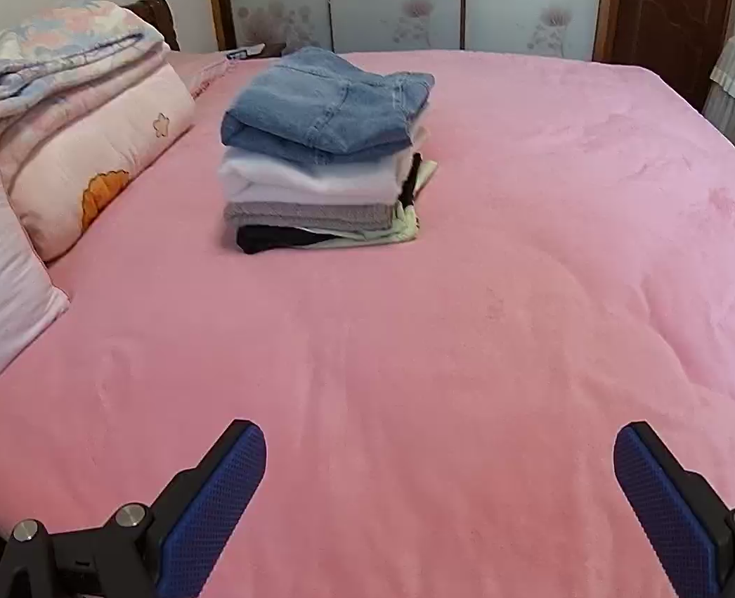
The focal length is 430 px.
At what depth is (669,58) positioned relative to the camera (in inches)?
80.57

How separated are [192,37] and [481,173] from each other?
2.004 metres

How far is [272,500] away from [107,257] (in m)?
0.550

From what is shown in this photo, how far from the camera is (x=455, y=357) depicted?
444 millimetres

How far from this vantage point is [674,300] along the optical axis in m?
0.455

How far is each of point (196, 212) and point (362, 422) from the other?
51.6cm

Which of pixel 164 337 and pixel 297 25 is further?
pixel 297 25

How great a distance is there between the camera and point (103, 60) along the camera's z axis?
0.710 m

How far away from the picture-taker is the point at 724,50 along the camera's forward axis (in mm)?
1229

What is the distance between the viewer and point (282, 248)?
2.030 ft

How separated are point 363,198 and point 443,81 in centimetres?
77.4

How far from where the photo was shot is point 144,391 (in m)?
0.457

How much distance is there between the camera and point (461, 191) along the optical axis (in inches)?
26.82

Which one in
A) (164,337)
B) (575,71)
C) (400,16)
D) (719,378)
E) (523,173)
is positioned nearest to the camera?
(719,378)

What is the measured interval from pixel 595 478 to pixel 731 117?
6.268 ft

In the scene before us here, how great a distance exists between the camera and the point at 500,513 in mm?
320

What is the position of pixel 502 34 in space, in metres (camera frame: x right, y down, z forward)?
(0.635, -1.353, 1.828)

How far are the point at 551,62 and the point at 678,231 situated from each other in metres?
1.054

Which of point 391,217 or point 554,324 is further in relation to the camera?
point 391,217

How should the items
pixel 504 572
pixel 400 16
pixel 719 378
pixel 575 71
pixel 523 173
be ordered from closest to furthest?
1. pixel 504 572
2. pixel 719 378
3. pixel 523 173
4. pixel 575 71
5. pixel 400 16

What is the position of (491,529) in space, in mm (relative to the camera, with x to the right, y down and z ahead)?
(97, 192, 312)

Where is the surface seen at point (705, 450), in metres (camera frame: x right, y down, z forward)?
(0.325, 0.152, 0.309)

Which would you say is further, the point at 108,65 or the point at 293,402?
the point at 108,65
